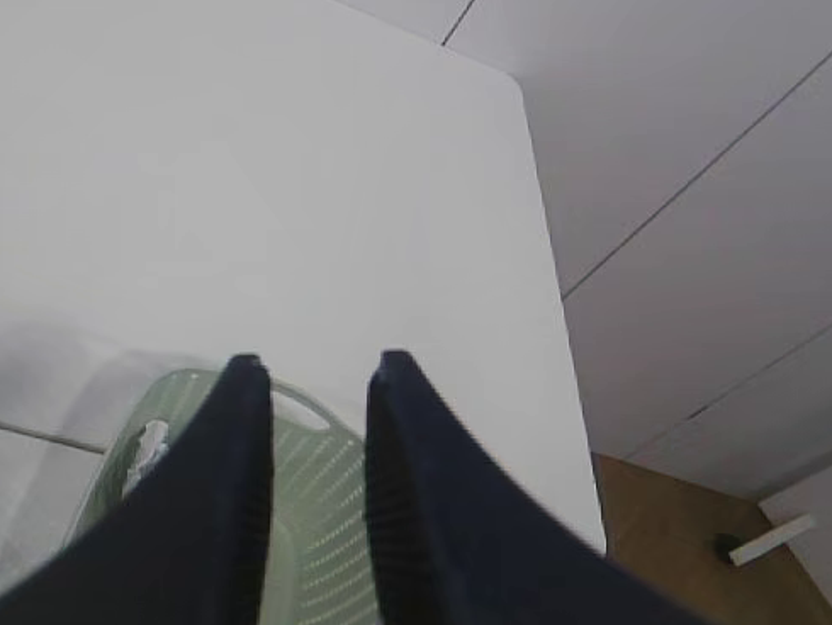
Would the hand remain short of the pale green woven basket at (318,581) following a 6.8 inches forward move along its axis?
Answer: Yes
